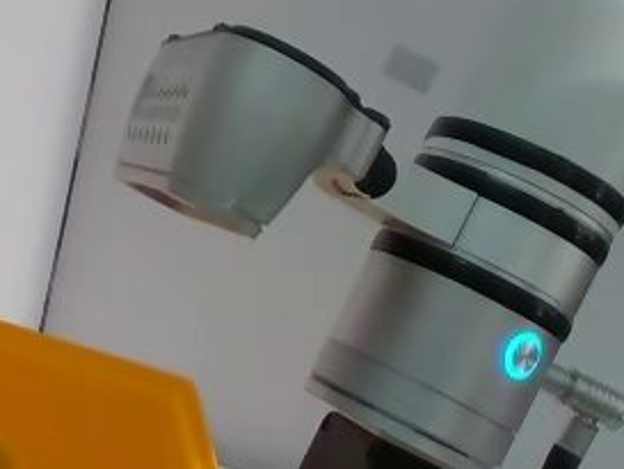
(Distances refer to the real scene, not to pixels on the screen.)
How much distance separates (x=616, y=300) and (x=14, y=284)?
34.8 centimetres

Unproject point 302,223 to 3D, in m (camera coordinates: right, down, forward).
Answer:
(-0.005, -0.007, 0.824)

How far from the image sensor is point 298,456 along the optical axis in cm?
82.9

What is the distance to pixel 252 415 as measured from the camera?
2.745ft

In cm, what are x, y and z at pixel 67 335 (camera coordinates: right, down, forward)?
(-15.3, 6.3, 86.8)

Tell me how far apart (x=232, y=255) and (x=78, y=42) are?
0.16 meters

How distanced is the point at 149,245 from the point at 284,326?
0.323ft

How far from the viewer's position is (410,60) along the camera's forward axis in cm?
80.1

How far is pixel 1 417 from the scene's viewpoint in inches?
21.34

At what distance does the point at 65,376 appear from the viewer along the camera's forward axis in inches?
20.97

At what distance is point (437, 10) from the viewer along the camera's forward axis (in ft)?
2.62

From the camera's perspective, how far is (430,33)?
0.80m

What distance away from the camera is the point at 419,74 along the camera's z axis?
0.80 meters

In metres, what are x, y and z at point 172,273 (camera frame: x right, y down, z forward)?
(-0.085, 0.024, 0.847)

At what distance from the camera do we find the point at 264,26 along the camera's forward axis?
82.5cm
